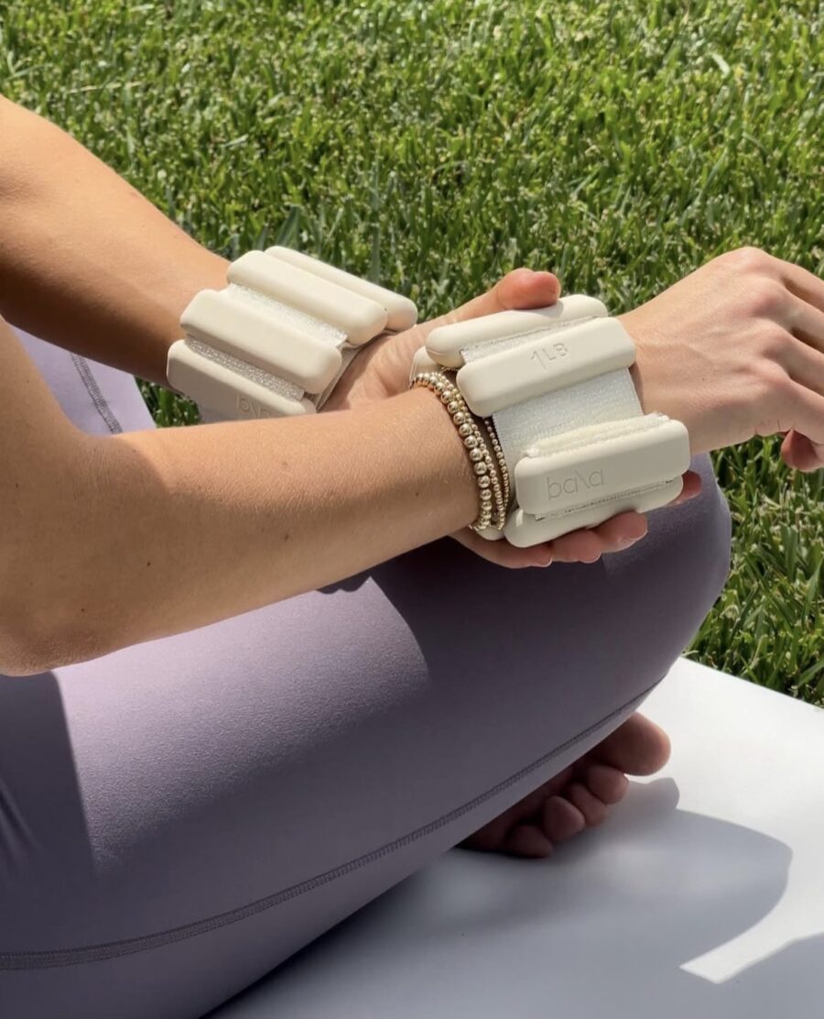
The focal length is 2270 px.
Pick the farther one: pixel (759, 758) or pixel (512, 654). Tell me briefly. Pixel (759, 758) lies farther out.
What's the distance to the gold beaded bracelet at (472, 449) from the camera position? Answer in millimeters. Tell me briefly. That's 846 millimeters.
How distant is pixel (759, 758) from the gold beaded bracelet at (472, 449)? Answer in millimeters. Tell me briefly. Around 270 millimeters, point to point.
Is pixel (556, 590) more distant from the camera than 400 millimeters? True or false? True.
